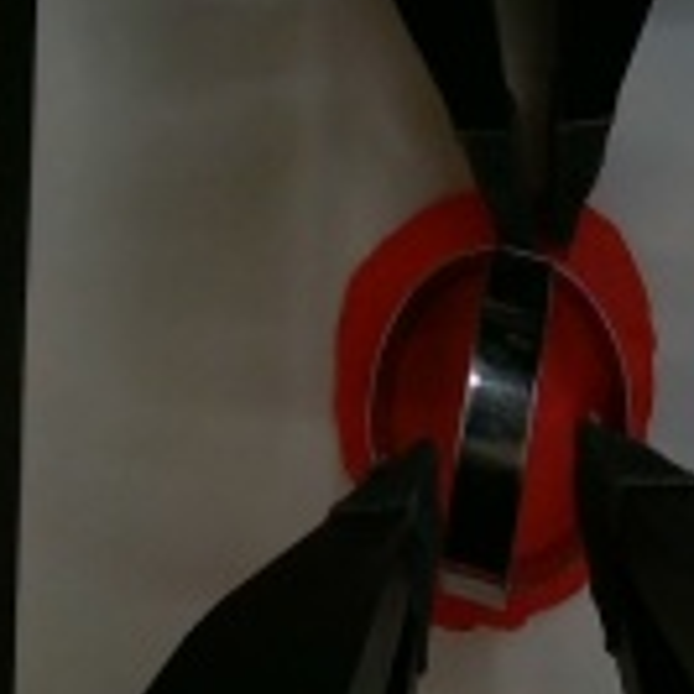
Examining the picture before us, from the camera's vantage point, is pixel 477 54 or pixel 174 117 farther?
pixel 174 117

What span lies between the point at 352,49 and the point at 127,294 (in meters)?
0.079

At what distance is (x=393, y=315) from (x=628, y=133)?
0.072 m

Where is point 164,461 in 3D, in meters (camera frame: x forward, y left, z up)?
(0.228, 0.048, -0.023)

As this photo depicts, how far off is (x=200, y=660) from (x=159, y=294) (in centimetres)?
15.5

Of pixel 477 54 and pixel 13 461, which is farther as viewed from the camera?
pixel 13 461

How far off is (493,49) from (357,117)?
0.057m

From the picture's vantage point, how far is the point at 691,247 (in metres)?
0.203

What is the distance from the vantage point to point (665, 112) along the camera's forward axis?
0.206 m

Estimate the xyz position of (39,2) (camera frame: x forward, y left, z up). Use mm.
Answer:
(239, 84, 71)

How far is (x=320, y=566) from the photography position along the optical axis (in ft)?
0.324

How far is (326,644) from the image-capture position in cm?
8.3

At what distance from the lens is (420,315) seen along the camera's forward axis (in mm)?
208

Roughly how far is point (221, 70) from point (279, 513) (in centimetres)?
9.1

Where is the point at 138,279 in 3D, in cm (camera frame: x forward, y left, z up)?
(23.1, 5.6, 1.4)

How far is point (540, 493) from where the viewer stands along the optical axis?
197mm

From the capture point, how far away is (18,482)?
0.235 m

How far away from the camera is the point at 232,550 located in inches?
8.80

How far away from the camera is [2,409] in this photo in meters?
0.237

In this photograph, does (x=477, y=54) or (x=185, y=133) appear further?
(x=185, y=133)

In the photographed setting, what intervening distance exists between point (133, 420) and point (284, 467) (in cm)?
4.3
